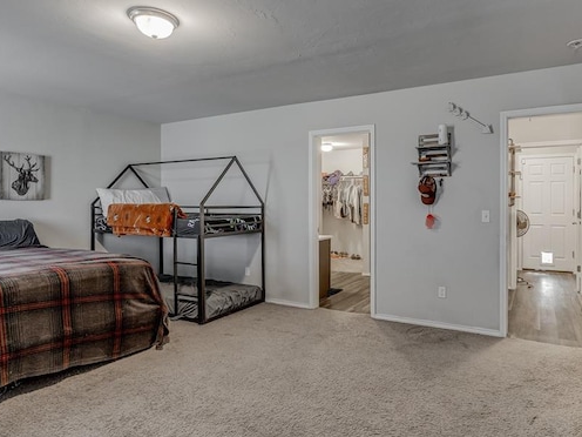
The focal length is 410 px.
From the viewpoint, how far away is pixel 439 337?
11.8 feet

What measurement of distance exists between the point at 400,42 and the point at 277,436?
2.55m

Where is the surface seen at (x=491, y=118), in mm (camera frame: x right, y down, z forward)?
(1792, -900, 3548)

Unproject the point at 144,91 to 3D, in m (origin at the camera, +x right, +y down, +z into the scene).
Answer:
(-1.46, -1.28, 4.04)

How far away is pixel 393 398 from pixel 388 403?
0.07m

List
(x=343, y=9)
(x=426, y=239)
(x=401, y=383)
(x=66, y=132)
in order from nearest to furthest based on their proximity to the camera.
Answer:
(x=343, y=9) → (x=401, y=383) → (x=426, y=239) → (x=66, y=132)

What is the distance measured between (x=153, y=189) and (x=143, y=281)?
2.26 meters

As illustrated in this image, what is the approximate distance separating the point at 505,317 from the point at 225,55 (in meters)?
3.22

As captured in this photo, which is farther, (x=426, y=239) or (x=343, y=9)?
(x=426, y=239)

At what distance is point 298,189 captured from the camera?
4668 millimetres

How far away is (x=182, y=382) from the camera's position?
2.75 m

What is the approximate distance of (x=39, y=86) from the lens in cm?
388

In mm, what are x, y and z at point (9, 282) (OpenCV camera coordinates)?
(-1733, 390, 2581)

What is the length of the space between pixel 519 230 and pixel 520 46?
408 centimetres

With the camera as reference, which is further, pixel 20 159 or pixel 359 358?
pixel 20 159

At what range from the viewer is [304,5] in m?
2.24

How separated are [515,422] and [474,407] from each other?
8.7 inches

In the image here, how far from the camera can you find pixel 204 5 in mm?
2248

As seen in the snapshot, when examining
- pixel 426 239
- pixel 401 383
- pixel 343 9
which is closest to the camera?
pixel 343 9

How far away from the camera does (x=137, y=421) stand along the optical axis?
7.52 feet

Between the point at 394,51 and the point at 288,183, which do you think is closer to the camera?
the point at 394,51

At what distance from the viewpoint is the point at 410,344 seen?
342 centimetres

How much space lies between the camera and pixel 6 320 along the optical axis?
2.54 metres
